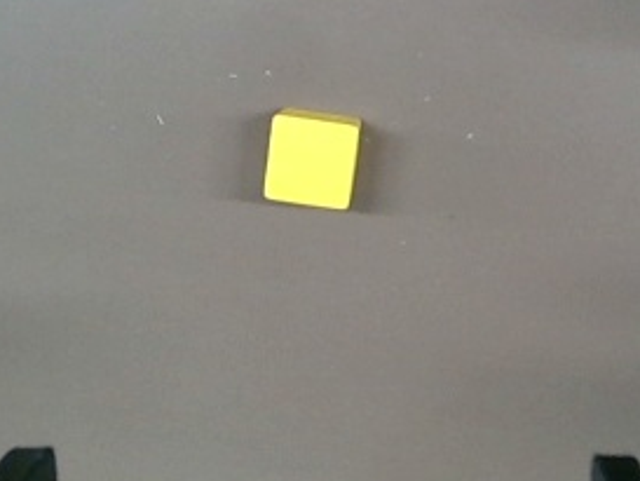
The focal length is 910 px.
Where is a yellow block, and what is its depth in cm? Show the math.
Position in the image: (317, 144)
Endpoints: (305, 205), (318, 113)
Size in the image = sqrt((318 - 305)^2 + (205 - 113)^2) = 93 px
Actual size ≈ 5.4 cm
Depth = focal length * actual size / size in the image = 910 * 5.4 / 93 = 52.8 cm
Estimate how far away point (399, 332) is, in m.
0.58
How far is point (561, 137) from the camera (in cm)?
56.4
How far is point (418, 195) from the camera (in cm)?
57.0
